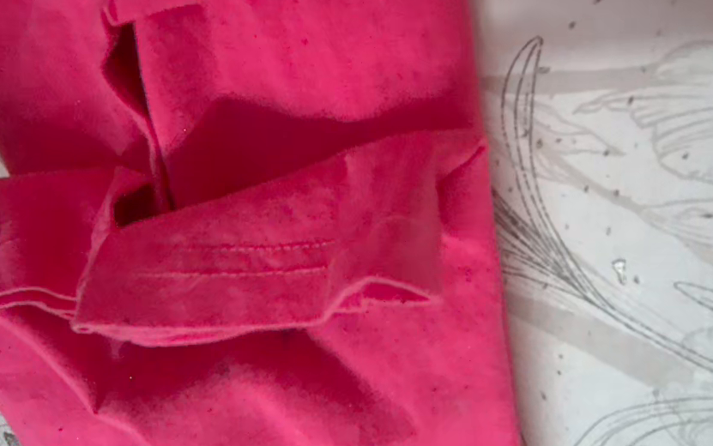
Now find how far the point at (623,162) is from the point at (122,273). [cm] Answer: 13.7cm
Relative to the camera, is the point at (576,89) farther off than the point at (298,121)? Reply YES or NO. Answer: NO
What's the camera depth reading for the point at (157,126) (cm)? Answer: 17.9cm
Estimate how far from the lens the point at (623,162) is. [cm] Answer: 14.0cm
